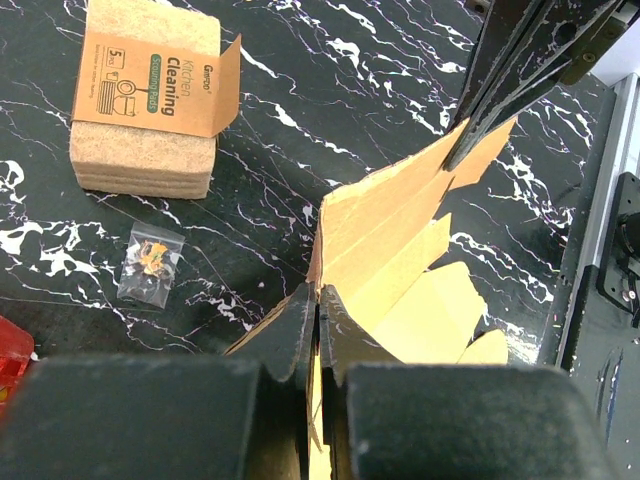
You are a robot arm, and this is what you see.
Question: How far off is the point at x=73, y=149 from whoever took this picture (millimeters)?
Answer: Estimated at 266 mm.

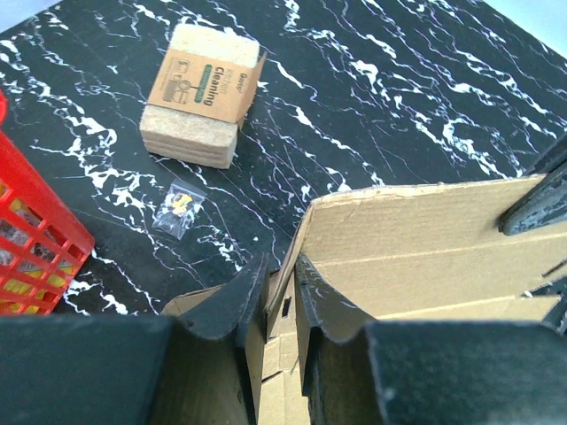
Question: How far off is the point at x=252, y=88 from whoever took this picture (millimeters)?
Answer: Estimated at 394 mm.

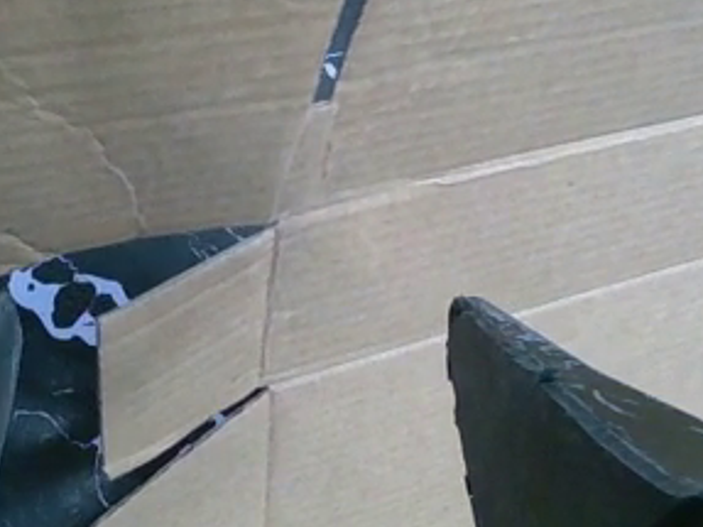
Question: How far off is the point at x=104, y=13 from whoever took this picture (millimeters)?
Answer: Estimated at 111 mm.

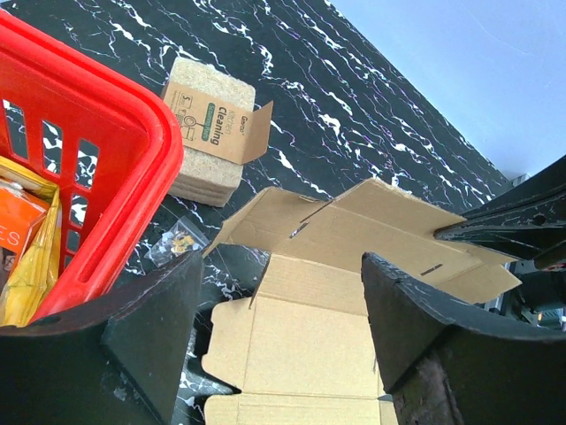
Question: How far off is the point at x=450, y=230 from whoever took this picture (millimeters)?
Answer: Estimated at 292 mm.

